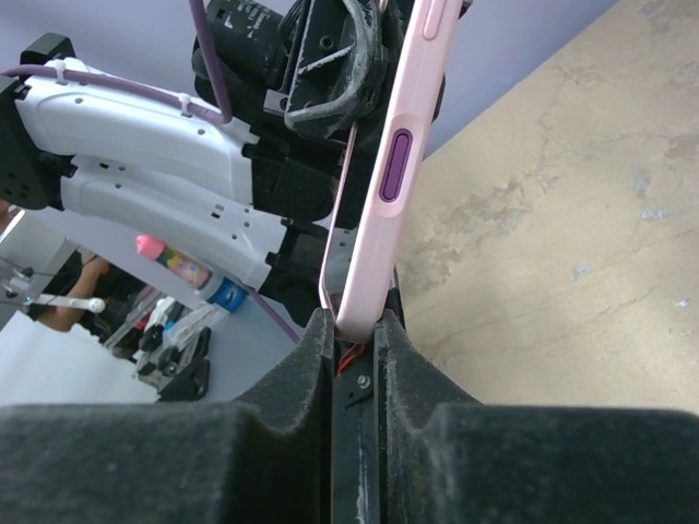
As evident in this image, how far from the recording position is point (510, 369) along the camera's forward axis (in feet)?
1.24

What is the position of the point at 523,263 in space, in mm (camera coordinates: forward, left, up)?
(432, -160, -2)

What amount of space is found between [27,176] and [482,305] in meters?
0.40

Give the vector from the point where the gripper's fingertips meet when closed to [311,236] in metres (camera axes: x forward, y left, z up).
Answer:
(0.321, 0.039, 0.043)

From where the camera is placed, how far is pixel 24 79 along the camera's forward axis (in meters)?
0.36

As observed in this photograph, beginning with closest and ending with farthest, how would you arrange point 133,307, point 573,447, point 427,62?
1. point 573,447
2. point 427,62
3. point 133,307

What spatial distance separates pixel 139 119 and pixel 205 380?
20.90 inches

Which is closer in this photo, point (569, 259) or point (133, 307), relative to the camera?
point (569, 259)

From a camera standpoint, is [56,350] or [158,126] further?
[56,350]

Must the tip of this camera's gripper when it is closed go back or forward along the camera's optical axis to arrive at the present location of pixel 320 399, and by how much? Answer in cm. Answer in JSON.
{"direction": "back", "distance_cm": 7.0}

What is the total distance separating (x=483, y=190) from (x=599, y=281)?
20.6 centimetres

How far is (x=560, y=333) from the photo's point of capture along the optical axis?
36.3 centimetres

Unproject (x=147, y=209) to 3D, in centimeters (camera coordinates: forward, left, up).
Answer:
(42.4, 17.8, 4.7)

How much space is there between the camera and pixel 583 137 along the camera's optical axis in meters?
0.47

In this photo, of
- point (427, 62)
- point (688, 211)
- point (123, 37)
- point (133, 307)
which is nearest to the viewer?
point (427, 62)

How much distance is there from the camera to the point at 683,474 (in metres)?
0.03

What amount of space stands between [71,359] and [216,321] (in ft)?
7.80

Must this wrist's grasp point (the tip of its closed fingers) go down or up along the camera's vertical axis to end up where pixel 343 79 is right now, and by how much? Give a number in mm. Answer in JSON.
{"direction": "up", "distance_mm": 86}

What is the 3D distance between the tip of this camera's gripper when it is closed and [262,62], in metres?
0.20

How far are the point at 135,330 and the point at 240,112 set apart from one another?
1.52m

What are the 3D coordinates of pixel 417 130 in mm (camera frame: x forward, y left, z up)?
(120, -17, 33)

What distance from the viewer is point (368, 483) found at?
16.40 inches

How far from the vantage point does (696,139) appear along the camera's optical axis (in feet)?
1.22

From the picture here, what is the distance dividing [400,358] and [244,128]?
0.914 feet

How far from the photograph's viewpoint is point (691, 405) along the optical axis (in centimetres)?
27.1

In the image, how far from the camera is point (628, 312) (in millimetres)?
332

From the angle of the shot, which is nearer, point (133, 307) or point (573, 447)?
point (573, 447)
